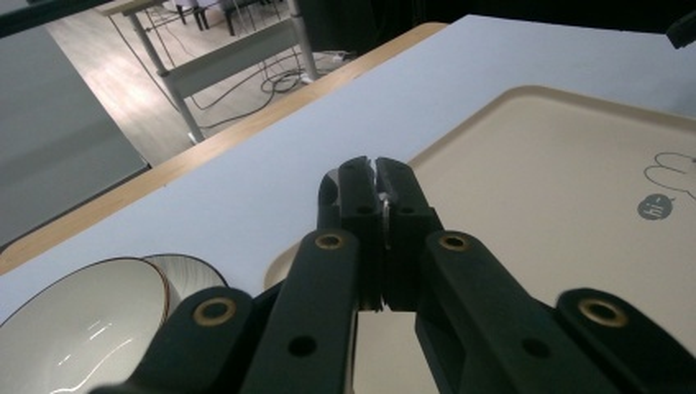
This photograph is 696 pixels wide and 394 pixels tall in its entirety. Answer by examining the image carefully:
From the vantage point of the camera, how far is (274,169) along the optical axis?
16.04 inches

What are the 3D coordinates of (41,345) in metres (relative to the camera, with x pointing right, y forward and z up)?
(-0.193, 0.223, -0.093)

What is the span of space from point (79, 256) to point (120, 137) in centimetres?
146.8

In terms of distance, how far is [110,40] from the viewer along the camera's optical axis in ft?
13.827

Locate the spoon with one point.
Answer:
(381, 206)

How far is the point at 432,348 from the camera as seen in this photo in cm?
7.8

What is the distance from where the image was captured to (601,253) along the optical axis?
0.815 ft

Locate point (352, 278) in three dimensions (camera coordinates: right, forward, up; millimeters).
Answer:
(1, 67, -15)

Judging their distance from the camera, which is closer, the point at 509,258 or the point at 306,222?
the point at 509,258

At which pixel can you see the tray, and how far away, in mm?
(534,164), 328 mm

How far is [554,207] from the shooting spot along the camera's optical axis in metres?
0.287

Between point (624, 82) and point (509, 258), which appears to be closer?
point (509, 258)

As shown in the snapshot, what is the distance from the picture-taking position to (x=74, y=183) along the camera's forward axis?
5.071ft

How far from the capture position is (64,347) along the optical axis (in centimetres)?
22.9

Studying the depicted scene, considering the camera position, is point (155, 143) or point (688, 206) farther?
point (155, 143)

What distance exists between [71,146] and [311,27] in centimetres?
142.4

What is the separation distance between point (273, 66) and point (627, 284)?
2.677m

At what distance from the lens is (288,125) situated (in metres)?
0.481

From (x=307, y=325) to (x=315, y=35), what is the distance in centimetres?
235.7
